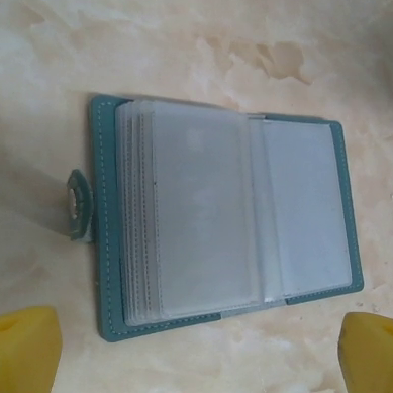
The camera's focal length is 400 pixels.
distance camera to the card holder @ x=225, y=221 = 191 mm.
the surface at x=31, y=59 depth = 164 mm.
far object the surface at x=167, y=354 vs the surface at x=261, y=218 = The surface at x=261, y=218.
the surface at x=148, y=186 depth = 173 mm.
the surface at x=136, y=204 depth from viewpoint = 170 mm.
